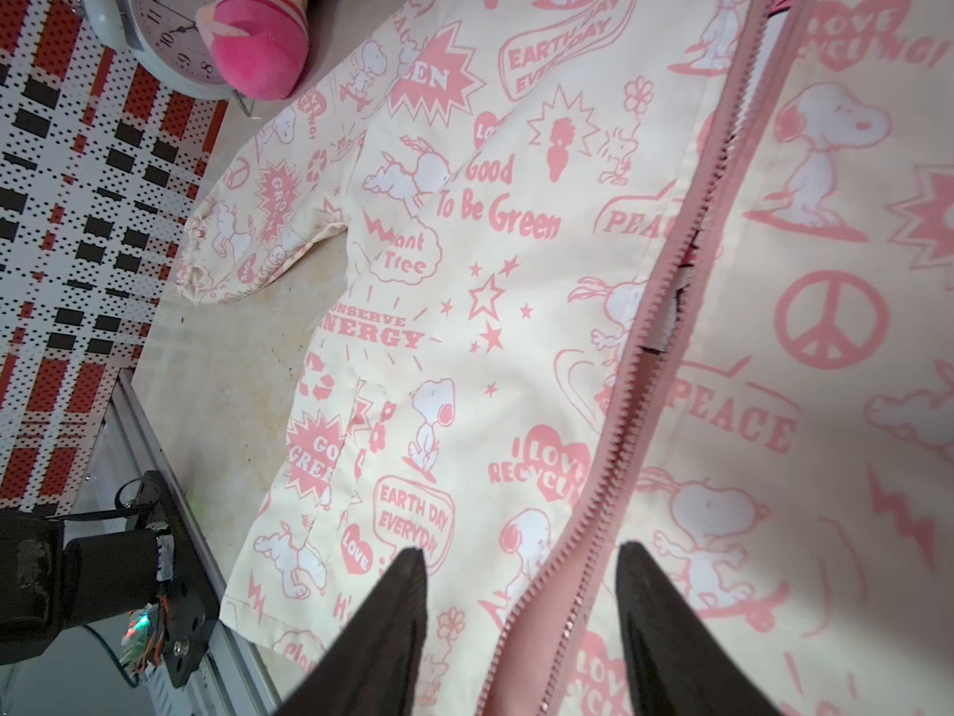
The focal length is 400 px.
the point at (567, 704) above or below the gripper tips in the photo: below
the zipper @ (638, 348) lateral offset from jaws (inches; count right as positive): 2
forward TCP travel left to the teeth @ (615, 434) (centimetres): 7
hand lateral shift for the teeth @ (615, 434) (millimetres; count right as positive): 39
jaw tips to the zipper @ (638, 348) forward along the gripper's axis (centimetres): 8
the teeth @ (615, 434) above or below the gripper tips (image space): above
